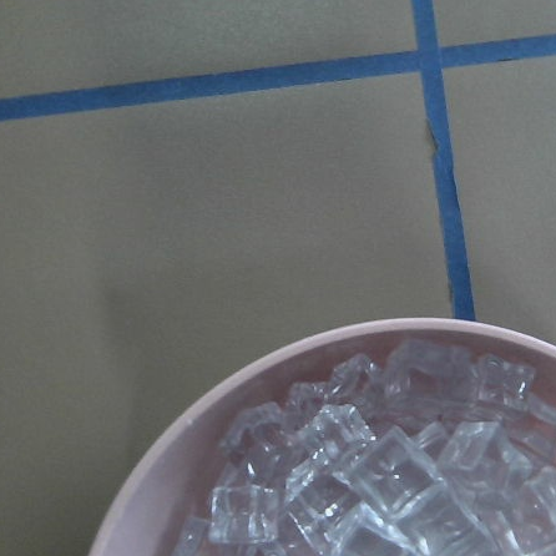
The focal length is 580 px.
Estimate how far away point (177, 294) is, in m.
0.27
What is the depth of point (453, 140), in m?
0.27
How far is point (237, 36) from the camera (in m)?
0.27
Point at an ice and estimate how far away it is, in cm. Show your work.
Position in the image: (242, 510)
Edges: (212, 514), (277, 514)
Span in the image = 277 - 212 = 65 px
Actual span ≈ 2.3 cm
Distance = focal length * actual span / span in the image = 580 * 2.3 / 65 = 20.5 cm
